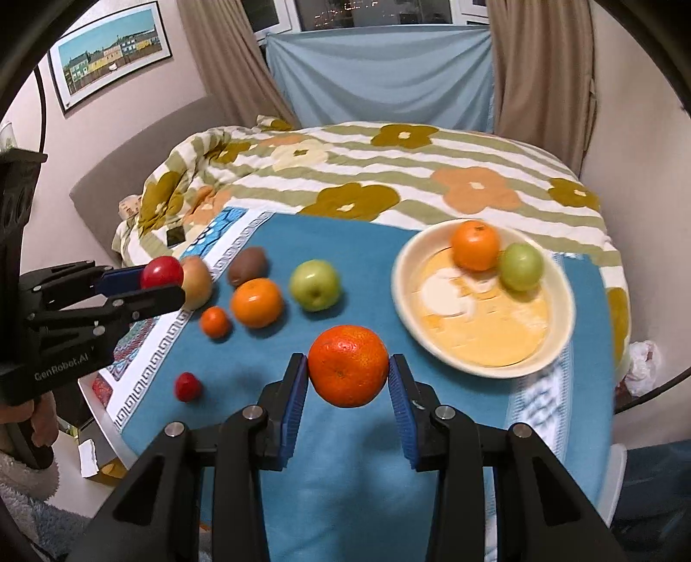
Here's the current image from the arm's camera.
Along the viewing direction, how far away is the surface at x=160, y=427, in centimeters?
It's roughly 22.6cm from the lens.

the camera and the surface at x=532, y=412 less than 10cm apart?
No

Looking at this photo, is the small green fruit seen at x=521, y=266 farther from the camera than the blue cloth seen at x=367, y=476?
Yes

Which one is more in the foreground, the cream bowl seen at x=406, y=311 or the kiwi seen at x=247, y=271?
The cream bowl, it seems.

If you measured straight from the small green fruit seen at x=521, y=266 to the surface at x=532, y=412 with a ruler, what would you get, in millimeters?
Roughly 145mm.

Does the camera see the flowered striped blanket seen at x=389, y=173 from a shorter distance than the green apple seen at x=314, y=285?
No

